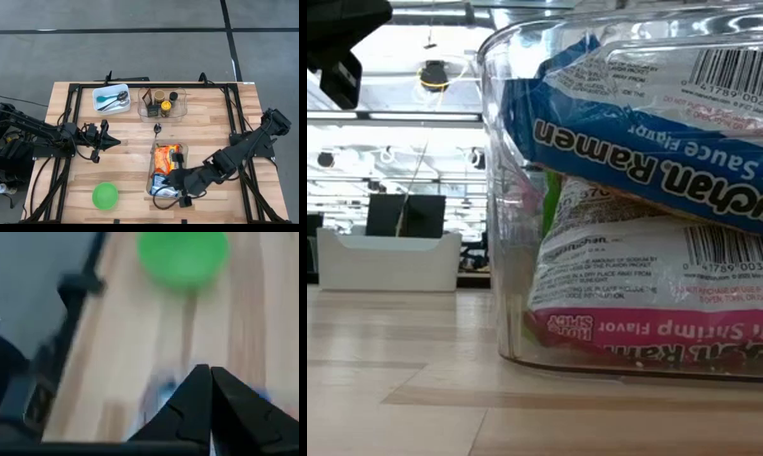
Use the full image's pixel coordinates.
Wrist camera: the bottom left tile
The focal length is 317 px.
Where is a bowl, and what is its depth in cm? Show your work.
Position in the image: (182, 247)
Opposite edges: (137, 251), (228, 251)
Apparent size = 228 - 137 = 91 px
Real size ≈ 11.7 cm
Depth = focal length · real size / apparent size = 317 · 11.7 / 91 = 40.8 cm
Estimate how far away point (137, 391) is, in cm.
35.2
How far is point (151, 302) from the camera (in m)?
0.412
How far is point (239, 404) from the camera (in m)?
0.075
